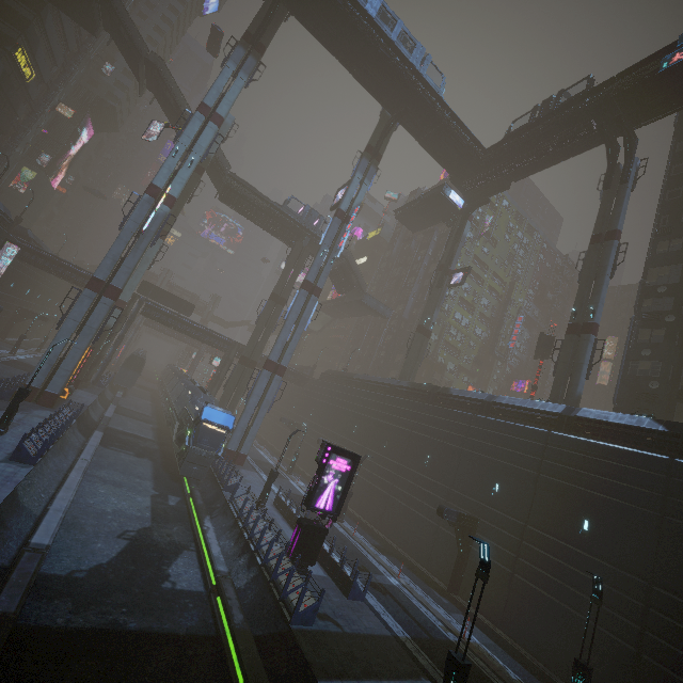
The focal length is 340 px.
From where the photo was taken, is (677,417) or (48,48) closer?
(677,417)

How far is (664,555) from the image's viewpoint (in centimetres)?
1594

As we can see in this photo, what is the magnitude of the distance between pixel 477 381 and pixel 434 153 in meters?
42.8

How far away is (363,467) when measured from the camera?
35094mm

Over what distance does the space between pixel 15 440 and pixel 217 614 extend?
46.8ft

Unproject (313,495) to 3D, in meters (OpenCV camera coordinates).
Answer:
(-1.38, 7.53, 16.67)

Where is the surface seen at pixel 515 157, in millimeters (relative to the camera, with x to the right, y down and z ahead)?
(19208, -20265, 37594)

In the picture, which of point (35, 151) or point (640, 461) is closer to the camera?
point (640, 461)

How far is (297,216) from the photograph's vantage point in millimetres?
47656

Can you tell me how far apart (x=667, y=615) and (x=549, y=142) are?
125ft

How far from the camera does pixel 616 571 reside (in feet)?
55.2

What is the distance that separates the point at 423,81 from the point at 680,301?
31.2m

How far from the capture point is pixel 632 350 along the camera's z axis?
29219mm

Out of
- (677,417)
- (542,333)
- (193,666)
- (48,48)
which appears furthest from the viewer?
(48,48)

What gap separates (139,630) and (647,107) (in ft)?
155

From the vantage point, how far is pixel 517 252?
6969cm

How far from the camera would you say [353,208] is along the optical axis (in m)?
38.0

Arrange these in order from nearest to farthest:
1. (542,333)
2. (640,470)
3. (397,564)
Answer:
1. (640,470)
2. (397,564)
3. (542,333)

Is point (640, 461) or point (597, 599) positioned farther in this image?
point (640, 461)

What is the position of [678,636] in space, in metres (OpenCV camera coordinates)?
(14.24, 12.48, 14.45)

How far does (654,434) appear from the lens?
60.2ft

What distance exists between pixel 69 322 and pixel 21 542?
1818cm

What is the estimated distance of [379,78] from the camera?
35.7 meters
